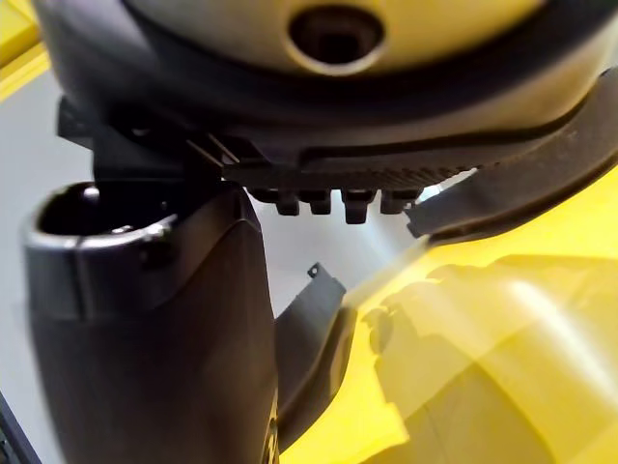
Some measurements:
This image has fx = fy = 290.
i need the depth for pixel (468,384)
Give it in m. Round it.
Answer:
~0.11 m.
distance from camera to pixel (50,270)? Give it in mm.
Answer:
~40 mm.
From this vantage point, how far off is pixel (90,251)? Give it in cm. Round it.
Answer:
~4 cm.
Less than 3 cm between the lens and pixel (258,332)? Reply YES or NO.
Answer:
NO.
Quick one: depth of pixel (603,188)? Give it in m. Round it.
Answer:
~0.13 m.
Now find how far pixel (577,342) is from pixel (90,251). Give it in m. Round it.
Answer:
~0.15 m.
